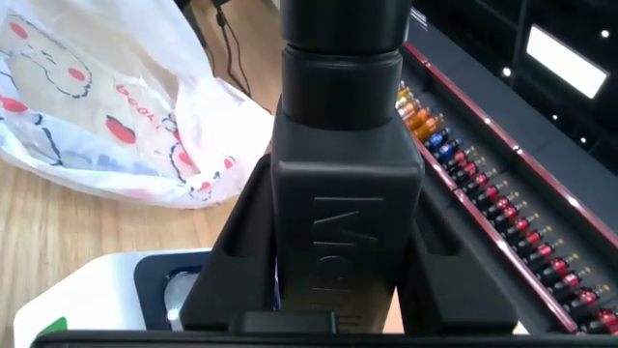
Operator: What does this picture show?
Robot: A black gripper seen up close above a wood-toned surface, with a printed white plastic bag on the left and a long row of small bottles on a dark rack on the right.
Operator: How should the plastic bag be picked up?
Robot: Pinch a loose fold of it and lift gently, since it is thin and could tear.
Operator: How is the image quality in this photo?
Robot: It is bright enough to make things out, but the picture is rather soft and lacks fine detail.
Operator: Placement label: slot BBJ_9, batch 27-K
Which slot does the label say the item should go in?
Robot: Slot BBJ_9
Operator: What's the depth of the point at (28, 271) in this frame? Give it in inches.
Robot: 5.5 in
